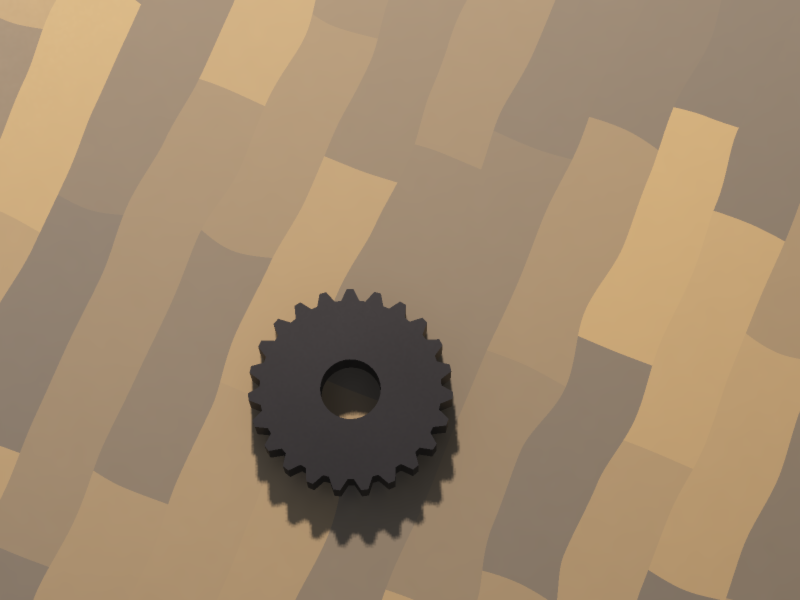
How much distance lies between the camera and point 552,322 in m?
0.564

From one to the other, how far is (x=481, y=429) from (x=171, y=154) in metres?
0.094

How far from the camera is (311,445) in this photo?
0.548m

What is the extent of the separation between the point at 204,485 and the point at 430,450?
0.166 feet

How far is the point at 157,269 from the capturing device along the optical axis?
567mm

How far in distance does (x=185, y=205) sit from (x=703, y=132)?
11.8 centimetres

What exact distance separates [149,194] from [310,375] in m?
0.058

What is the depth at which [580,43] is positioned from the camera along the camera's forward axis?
578 mm

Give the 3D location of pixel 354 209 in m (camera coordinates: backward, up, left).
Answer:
(-0.569, 0.020, 0.010)

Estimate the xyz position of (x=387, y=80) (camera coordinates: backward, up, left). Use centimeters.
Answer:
(-57.6, 5.0, 0.3)

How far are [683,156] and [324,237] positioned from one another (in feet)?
0.272

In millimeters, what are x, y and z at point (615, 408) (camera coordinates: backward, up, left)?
(-559, -24, -48)

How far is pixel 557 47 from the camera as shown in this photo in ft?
1.895

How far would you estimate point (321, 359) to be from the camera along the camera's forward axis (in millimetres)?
552

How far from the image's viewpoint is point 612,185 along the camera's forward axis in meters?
0.571

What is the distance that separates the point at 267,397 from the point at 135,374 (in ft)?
0.105

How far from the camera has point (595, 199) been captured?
0.570 metres

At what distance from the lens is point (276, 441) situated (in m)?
0.548
